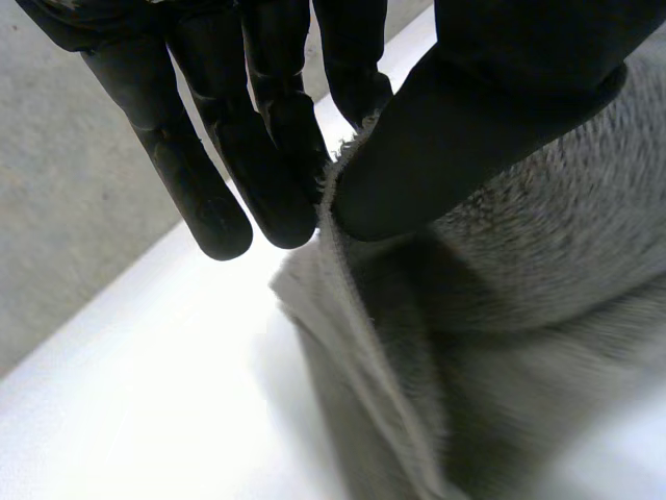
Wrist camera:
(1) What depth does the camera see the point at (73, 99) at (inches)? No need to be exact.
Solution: Around 22 in.
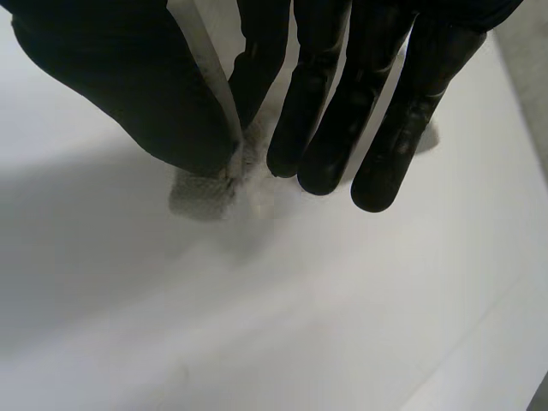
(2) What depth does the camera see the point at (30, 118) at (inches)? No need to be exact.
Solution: Around 7 in.
